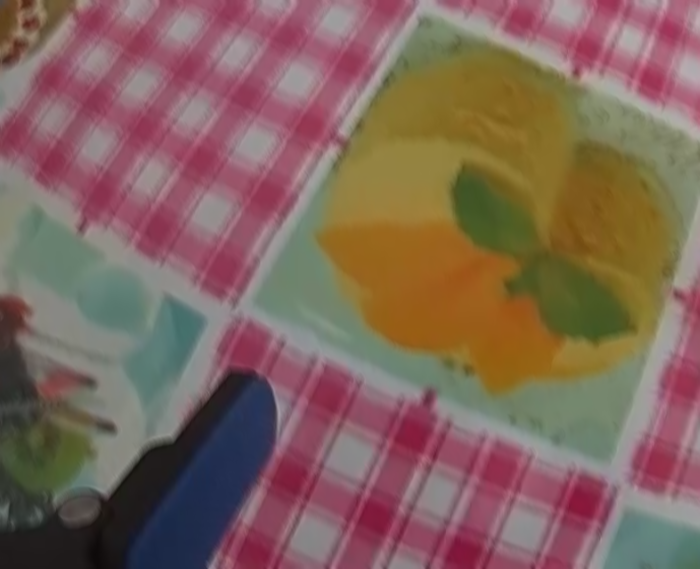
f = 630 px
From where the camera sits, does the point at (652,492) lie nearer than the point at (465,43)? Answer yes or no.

yes

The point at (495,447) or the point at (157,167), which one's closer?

the point at (495,447)

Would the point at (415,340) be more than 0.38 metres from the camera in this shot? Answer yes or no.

no

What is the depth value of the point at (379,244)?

0.186 metres

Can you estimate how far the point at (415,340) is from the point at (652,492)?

0.083 metres

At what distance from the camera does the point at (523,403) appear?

0.171 metres

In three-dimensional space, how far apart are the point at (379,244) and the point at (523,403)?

0.063 metres

